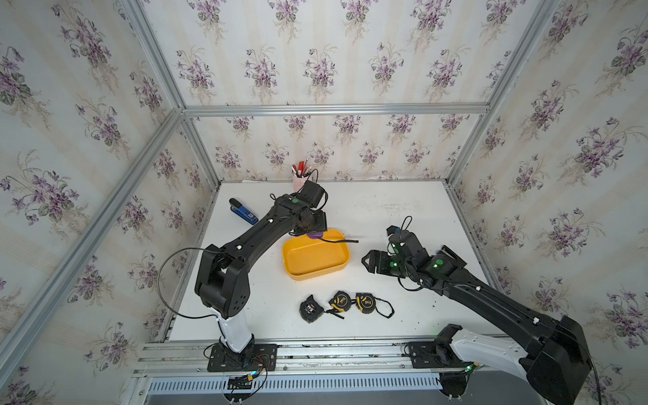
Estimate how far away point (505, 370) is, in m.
0.521
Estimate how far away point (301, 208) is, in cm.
61.2
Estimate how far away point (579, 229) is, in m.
0.665
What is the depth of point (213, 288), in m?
0.483
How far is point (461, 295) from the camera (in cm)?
51.6
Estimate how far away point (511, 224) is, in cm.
90.0
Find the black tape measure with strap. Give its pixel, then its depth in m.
(310, 311), 0.800 m
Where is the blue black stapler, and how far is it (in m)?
(236, 207), 1.068 m
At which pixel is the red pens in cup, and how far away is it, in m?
(302, 171), 1.140 m
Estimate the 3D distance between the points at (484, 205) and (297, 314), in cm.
87.9
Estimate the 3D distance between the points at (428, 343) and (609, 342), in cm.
41.7
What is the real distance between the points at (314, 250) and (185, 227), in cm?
54.1
